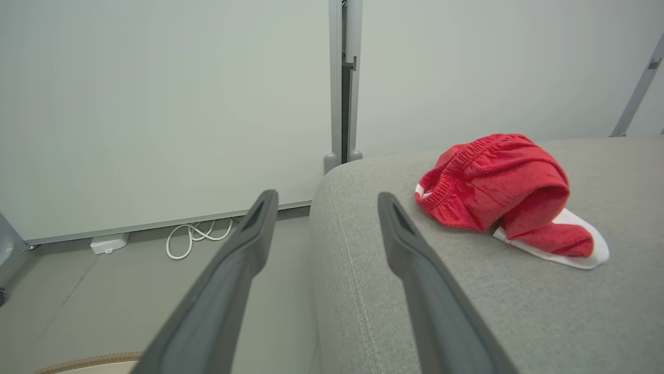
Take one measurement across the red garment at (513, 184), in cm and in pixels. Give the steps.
Physical size ≈ 9.5 cm
Opposite edges: (502, 227), (526, 137)
Apparent size = sqrt((526 - 502)^2 + (227 - 137)^2) = 93 px
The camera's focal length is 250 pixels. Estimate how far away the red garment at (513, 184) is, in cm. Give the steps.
Depth = focal length * physical size / apparent size = 250 * 9.5 / 93 = 25.5 cm
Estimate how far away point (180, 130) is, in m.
0.63
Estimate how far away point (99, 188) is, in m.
0.66
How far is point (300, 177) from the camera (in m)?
0.78
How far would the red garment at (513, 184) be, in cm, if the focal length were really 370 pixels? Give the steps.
Depth = focal length * physical size / apparent size = 370 * 9.5 / 93 = 37.8 cm
